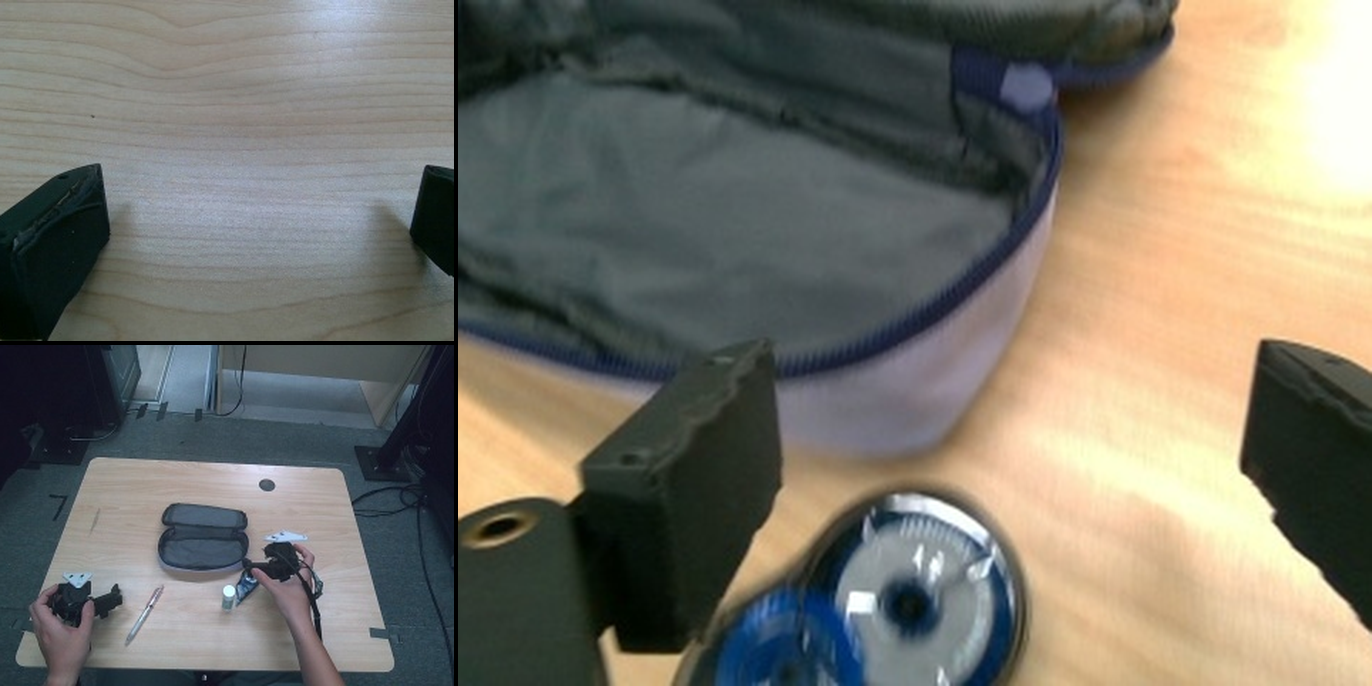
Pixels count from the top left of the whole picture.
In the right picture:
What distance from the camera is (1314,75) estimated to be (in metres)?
0.181

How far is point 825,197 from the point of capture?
0.185 meters

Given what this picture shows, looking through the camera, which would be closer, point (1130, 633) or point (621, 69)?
point (1130, 633)

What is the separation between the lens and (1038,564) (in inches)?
5.32

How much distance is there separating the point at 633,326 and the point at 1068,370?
11.4cm

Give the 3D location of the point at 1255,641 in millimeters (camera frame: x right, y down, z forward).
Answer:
(69, 61, 120)

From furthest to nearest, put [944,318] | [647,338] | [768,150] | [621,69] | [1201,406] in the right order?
[621,69]
[768,150]
[647,338]
[1201,406]
[944,318]

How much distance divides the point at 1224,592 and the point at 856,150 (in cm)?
15.3

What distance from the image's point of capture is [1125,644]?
12.5 cm

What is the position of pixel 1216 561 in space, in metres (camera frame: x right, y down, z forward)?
(0.065, 0.047, 0.128)

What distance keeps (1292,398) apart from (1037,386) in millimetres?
77

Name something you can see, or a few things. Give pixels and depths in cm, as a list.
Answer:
- packet [910, 592]: 12.6 cm

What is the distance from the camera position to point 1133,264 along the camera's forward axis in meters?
0.163

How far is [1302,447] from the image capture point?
0.257ft

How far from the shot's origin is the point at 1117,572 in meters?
0.131

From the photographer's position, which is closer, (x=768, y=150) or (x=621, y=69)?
(x=768, y=150)

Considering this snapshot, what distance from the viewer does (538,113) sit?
223mm

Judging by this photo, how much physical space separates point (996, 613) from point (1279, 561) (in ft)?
0.202
